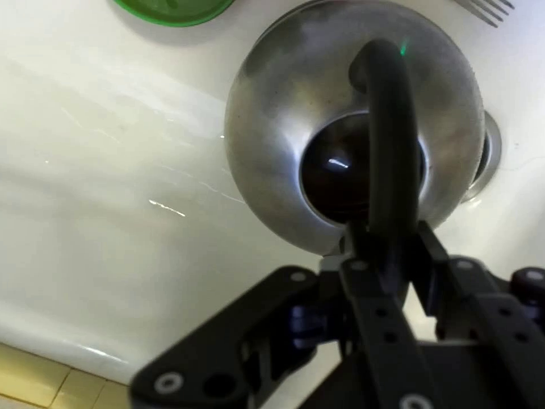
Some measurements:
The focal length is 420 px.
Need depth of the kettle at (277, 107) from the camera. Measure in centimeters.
20.2

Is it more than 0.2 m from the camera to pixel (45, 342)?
Yes

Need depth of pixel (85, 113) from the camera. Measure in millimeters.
389

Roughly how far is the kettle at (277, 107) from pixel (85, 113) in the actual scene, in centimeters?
25.5

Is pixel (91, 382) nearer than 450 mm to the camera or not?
Yes

